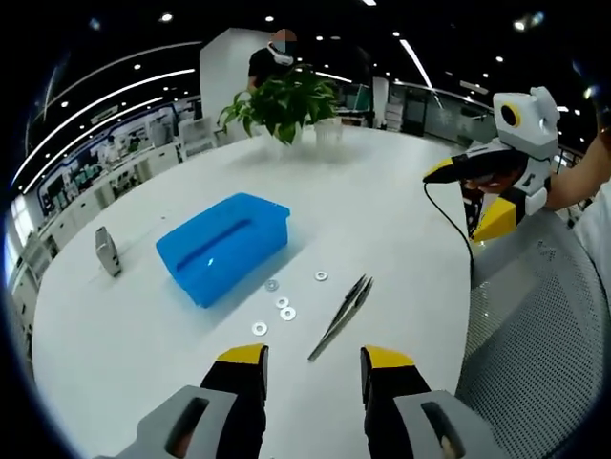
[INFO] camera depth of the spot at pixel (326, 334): 18.3 centimetres
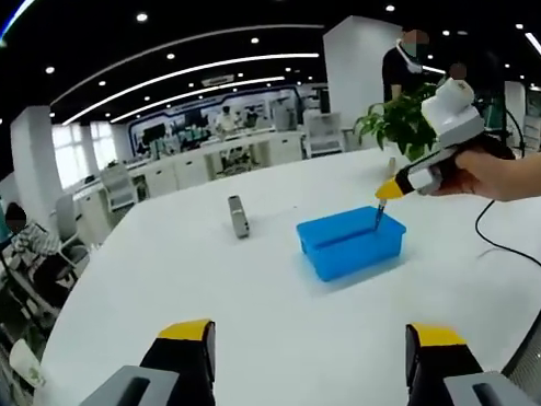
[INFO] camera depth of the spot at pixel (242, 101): 517.8 centimetres
